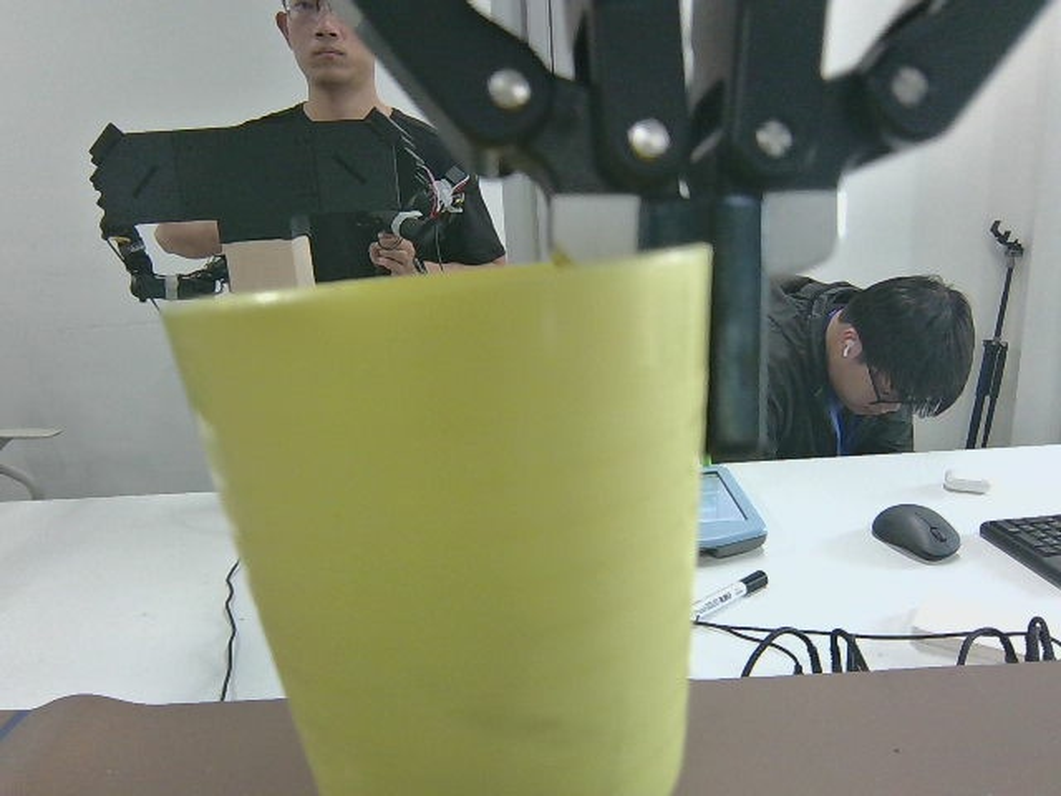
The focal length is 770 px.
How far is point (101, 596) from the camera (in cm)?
93.7
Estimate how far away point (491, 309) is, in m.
0.099
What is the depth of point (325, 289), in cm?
10.1
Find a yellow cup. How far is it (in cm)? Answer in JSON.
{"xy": [455, 460], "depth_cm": 10.5}
